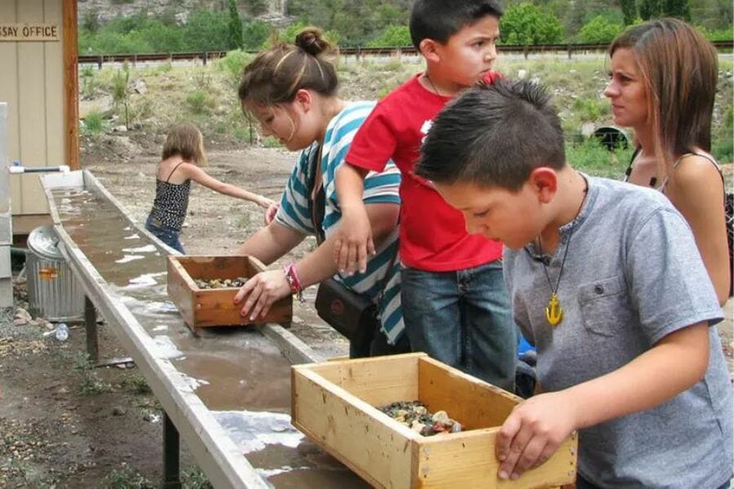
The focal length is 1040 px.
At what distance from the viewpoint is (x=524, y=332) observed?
242cm

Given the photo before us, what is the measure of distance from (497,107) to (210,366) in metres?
1.66

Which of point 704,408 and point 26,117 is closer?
point 704,408

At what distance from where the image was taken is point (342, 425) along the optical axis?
2.29 m

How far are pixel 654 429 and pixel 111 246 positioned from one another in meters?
4.19

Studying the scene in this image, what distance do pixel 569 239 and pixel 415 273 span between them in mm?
1217

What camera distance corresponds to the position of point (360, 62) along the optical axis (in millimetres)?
40781

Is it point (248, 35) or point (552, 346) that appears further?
point (248, 35)

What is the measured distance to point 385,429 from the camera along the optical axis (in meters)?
2.06

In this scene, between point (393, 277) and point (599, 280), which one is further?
point (393, 277)

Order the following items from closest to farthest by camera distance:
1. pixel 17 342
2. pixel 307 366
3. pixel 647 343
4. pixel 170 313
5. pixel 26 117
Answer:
1. pixel 647 343
2. pixel 307 366
3. pixel 170 313
4. pixel 17 342
5. pixel 26 117

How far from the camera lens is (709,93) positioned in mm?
2791

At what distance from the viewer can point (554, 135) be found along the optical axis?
210 centimetres

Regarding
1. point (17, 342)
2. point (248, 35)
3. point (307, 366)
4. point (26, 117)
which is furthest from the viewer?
point (248, 35)

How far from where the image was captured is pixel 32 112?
9.40 metres

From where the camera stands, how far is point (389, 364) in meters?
2.55

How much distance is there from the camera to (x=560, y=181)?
2.11 meters

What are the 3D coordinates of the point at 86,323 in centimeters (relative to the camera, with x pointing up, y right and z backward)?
(-54, -194, -714)

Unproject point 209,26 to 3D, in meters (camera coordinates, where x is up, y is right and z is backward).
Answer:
(13.66, -9.88, -64.81)

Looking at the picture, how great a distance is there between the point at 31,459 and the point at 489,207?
13.9ft

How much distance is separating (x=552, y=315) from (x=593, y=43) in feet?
158

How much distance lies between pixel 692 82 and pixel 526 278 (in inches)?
35.3

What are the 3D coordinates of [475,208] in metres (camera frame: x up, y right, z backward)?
(0.07, 0.22, -2.08)
